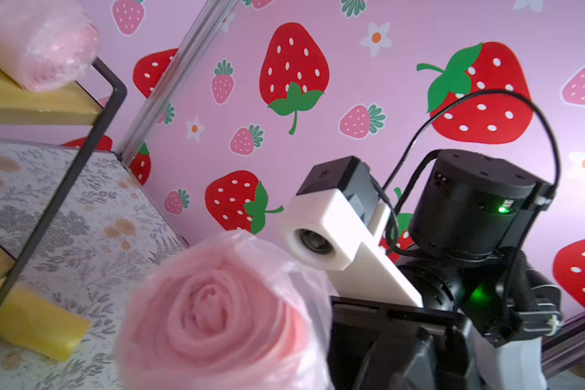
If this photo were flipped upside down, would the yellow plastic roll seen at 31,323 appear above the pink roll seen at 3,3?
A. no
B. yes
B

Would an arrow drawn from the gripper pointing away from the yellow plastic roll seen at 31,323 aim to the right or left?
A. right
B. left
A

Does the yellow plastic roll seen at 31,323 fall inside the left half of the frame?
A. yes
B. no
A

